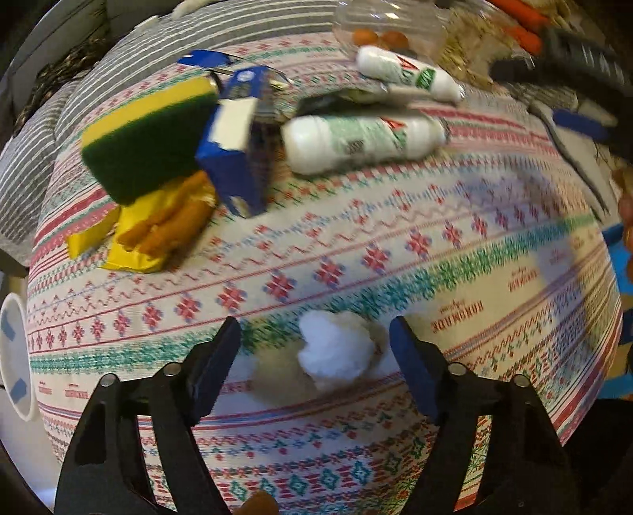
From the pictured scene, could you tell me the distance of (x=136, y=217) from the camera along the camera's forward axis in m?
0.13

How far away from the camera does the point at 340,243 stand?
0.463 ft

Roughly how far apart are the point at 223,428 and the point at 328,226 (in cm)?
13.3

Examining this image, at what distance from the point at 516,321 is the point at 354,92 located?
17.7 centimetres

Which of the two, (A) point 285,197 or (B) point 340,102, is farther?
(A) point 285,197

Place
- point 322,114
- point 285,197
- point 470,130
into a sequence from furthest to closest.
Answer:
1. point 470,130
2. point 285,197
3. point 322,114

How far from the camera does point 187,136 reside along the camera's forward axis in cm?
11.4

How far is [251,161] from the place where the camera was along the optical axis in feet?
0.36

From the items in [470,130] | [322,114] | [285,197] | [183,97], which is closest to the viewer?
[183,97]

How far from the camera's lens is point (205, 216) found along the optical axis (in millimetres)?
139

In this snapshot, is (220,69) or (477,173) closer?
(220,69)

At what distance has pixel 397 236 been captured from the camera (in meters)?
0.14

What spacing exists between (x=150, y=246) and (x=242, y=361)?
8.0 centimetres

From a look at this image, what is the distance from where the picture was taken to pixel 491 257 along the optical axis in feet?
0.45

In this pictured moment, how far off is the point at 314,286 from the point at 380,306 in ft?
0.12

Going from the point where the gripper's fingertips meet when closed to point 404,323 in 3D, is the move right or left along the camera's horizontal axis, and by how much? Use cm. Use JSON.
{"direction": "right", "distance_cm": 4.0}

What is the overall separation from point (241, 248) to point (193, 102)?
0.09 meters

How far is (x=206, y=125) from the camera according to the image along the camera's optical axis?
0.12m

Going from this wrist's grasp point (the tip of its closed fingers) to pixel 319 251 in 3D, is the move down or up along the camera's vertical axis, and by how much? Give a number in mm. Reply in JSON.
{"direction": "up", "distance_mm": 39}

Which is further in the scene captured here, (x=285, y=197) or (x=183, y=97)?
(x=285, y=197)

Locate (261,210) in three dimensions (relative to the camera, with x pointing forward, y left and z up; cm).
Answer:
(14.5, 3.4, 2.9)

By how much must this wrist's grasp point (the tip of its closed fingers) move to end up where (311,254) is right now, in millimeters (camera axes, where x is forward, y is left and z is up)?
(9, 3, 37)

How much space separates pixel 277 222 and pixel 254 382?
0.307ft

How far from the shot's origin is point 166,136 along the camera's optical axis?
10.6 cm

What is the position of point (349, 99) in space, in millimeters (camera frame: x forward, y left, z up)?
(113, -18, 87)

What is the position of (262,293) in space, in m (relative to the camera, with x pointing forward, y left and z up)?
(0.131, 0.030, -0.019)

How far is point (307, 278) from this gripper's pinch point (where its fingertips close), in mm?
25
